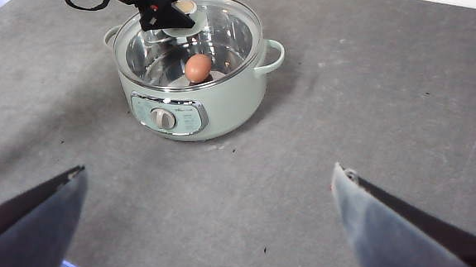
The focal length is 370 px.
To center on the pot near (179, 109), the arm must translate left.
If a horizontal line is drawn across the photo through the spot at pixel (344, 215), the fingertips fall above it.
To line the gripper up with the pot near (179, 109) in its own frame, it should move 5 cm left and 13 cm down.
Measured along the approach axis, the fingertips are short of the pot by 38 cm.
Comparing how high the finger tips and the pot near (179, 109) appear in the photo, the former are lower.
